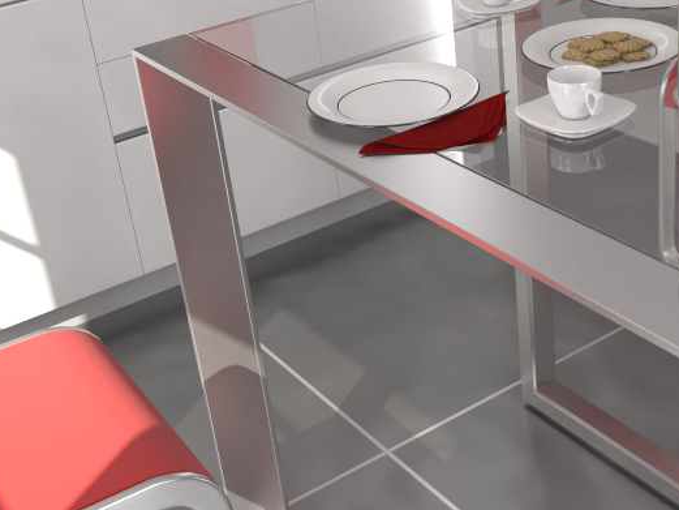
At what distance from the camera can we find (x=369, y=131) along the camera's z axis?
1.37m

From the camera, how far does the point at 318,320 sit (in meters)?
2.91

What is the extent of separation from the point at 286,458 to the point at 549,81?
1.35 m

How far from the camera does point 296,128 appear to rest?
1401mm

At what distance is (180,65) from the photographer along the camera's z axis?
165cm

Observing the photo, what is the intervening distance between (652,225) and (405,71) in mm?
512

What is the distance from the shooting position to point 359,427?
99.0 inches

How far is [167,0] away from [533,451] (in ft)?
4.48

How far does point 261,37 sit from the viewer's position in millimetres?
1728

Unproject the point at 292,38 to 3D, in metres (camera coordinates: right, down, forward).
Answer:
(-0.07, -0.32, 1.71)

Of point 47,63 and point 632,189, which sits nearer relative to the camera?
point 632,189

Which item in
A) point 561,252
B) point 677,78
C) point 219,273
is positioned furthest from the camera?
point 219,273

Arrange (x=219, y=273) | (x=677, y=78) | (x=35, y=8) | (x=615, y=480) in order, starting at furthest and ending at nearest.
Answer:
(x=35, y=8) → (x=615, y=480) → (x=219, y=273) → (x=677, y=78)

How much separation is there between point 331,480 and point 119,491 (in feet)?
3.79

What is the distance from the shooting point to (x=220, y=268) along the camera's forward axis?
6.33ft

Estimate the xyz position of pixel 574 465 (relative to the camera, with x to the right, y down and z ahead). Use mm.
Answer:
(473, 423, 2313)

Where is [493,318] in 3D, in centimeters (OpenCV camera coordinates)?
(38, 16, 282)

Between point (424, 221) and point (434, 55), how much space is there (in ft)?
5.74

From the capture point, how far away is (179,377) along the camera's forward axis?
2.77 m

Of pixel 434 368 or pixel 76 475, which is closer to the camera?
pixel 76 475

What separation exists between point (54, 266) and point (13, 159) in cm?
30

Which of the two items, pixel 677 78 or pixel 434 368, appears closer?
pixel 677 78

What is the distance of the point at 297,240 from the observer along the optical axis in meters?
3.30
